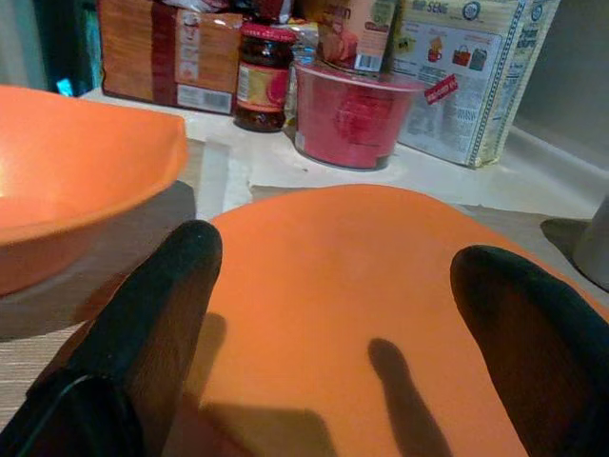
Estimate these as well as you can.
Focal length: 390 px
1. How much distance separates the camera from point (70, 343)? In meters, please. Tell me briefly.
Looks like 0.15 meters.
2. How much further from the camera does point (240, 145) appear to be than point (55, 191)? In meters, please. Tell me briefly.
Around 0.18 meters, I think.
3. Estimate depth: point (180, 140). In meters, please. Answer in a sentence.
The depth is 0.20 meters.
